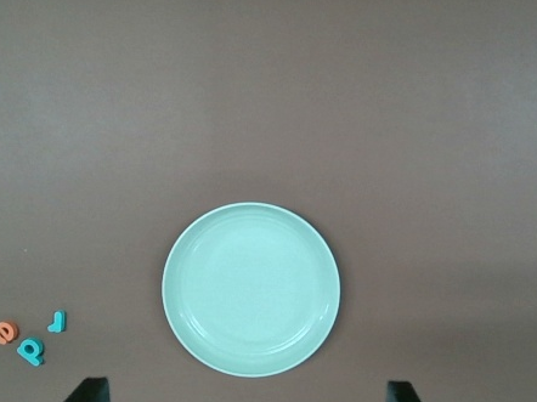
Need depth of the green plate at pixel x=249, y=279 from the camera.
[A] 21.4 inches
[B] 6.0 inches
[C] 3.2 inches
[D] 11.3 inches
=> A
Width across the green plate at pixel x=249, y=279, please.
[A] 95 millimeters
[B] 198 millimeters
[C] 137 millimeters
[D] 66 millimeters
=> B
